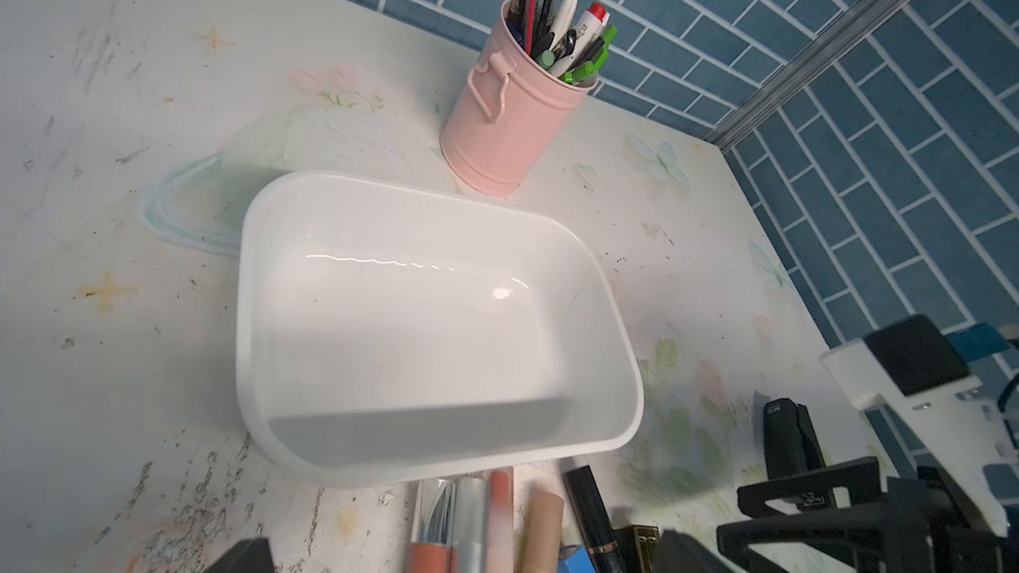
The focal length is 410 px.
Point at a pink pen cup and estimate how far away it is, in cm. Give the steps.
Position in the image: (514, 108)
Endpoints: (453, 170), (535, 62)
Size in the image = sqrt((535 - 453)**2 + (170 - 62)**2) = 136 px
True size ~ 11.4 cm
Depth = focal length * true size / size in the image = 410 * 11.4 / 136 = 34.4 cm
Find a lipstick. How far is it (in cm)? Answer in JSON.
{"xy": [579, 478], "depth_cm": 28.2}
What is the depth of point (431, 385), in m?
0.279
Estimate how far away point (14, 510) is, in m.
0.171
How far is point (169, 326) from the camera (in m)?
0.225
